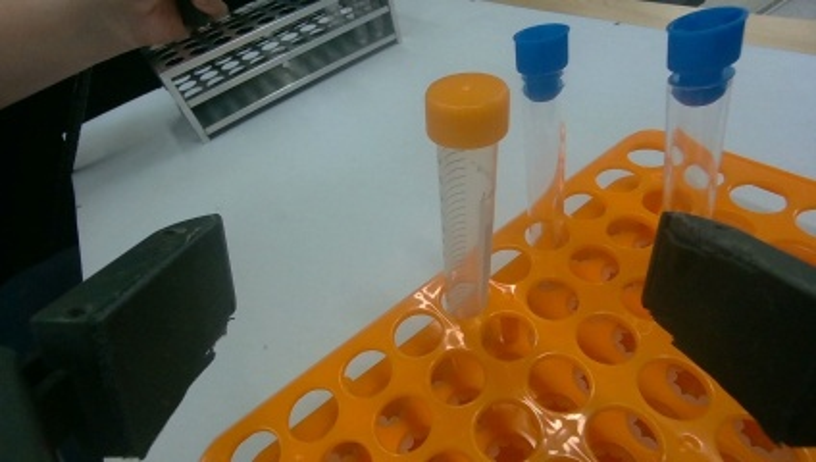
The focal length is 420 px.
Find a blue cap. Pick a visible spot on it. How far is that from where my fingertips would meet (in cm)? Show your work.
Where the fingertips would meet: at (440, 255), depth ≈ 11.2 cm
Blue cap: at (541, 52), depth ≈ 12.3 cm
Forward = object depth - fingertip depth = 12.3 - 11.2 = 1.1 cm
Right of the fingertips ≈ 3.1 cm
Down from the fingertips ≈ -5.9 cm
Straight-line distance = √(forward² + right² + down²) = √(1.1² + 3.1² + (-5.9)²) = 6.8 cm
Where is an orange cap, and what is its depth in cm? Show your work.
Pixel: (466, 97)
Opposite edges: (426, 110), (509, 110)
Size in pixels = 509 - 426 = 83 px
Physical size ≈ 2.0 cm
Distance from the camera = focal length · physical size / size in pixels = 420 · 2.0 / 83 = 10.1 cm
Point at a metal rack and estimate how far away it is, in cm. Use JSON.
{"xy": [256, 54], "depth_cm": 41.0}
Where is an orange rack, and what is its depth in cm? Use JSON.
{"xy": [557, 380], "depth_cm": 13.3}
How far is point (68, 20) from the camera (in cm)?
33.2
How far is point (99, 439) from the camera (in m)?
0.059
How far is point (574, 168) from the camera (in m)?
0.267
